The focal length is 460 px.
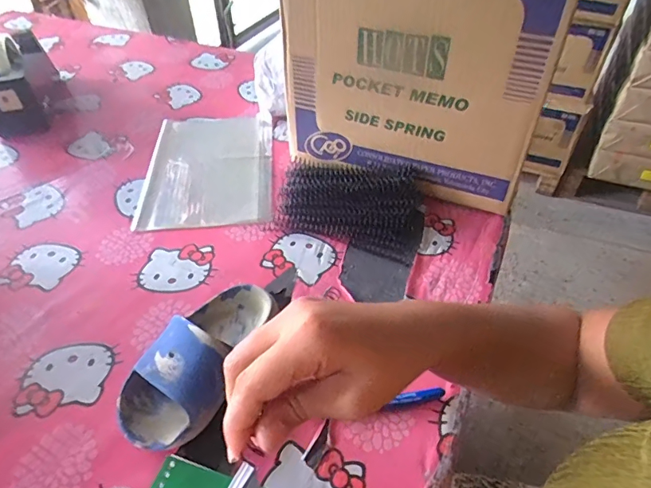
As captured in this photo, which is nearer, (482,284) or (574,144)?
(482,284)

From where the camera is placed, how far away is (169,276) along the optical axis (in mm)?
527

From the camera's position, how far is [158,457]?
1.253ft

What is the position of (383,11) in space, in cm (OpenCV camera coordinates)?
(6.1, -24.3, 48.3)

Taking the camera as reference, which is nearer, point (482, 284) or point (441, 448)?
point (441, 448)

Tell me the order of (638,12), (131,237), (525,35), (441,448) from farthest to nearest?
(638,12) > (131,237) > (525,35) > (441,448)

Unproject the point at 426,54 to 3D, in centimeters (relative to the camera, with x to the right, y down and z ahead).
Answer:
(10.5, -19.7, 47.8)

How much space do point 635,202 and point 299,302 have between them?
203.5cm

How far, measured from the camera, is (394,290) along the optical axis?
1.649 ft

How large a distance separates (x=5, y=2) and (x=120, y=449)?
2.00 m

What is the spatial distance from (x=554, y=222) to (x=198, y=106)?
4.956 ft

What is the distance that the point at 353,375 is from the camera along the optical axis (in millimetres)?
228

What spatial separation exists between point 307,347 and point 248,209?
40.7cm

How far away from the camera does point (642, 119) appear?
1560mm

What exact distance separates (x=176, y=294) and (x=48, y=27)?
923mm

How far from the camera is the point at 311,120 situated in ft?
1.97

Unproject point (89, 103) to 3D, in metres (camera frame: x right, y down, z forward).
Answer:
(-0.414, -0.248, 0.815)

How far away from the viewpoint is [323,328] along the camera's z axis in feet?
0.74

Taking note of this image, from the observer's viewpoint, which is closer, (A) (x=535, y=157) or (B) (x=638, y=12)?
(B) (x=638, y=12)

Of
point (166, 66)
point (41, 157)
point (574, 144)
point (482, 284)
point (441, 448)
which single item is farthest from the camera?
point (574, 144)

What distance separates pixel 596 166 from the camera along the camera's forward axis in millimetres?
1751

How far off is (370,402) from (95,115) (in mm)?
758

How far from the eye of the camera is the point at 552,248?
1.70 metres
